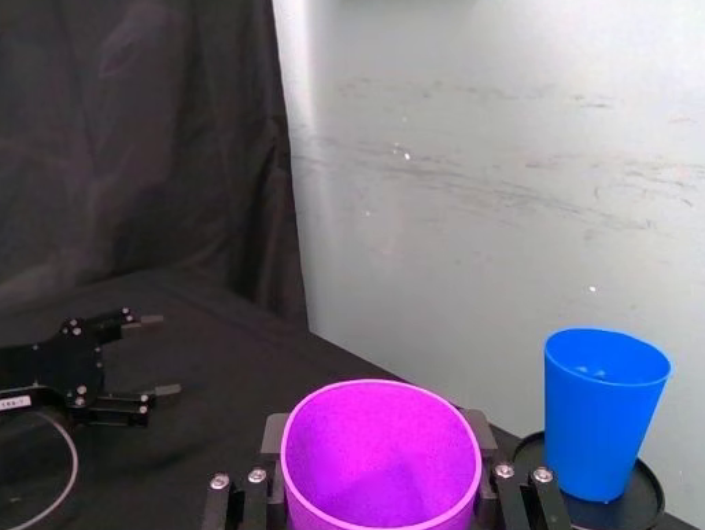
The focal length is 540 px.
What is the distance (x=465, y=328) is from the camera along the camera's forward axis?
894 mm

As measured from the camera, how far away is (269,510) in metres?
0.133

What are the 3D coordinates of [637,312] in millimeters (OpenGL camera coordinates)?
(361, -60, -693)

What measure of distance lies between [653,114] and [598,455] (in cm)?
47.9

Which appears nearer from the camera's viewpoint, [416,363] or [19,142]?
[19,142]

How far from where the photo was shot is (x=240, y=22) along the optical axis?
2.862ft

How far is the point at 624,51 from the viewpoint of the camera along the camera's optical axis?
2.044 ft

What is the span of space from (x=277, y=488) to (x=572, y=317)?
0.696 m

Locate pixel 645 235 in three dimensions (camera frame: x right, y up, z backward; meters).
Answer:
(0.356, 0.036, -0.662)

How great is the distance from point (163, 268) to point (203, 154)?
7.91 inches

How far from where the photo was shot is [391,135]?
0.894 m

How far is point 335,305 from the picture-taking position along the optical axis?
111.4 cm

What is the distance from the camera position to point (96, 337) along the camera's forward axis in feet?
1.384

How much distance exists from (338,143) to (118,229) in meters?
0.407

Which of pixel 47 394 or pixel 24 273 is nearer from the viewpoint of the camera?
pixel 47 394

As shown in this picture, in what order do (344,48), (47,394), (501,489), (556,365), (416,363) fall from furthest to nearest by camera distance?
(416,363) → (344,48) → (47,394) → (556,365) → (501,489)

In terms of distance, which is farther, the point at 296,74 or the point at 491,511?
the point at 296,74

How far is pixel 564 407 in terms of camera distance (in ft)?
0.954

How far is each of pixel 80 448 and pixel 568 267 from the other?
620mm

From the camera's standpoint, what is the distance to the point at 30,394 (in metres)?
0.369

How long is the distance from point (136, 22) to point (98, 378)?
60.3 cm

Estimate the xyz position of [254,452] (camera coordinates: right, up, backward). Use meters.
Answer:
(-0.087, -0.167, -0.481)

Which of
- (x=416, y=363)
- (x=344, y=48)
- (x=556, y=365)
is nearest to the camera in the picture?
(x=556, y=365)
